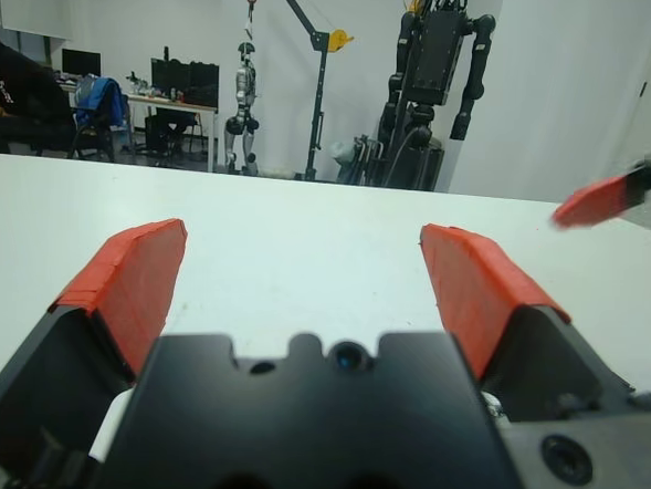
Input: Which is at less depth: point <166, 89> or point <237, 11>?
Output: point <237, 11>
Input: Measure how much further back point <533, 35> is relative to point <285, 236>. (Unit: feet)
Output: 6.3 ft
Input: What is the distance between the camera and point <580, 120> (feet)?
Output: 8.4 ft
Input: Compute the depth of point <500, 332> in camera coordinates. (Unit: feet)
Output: 0.3 ft
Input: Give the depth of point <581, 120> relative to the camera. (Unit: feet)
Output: 8.4 ft
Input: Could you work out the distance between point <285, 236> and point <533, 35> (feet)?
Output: 9.1 ft
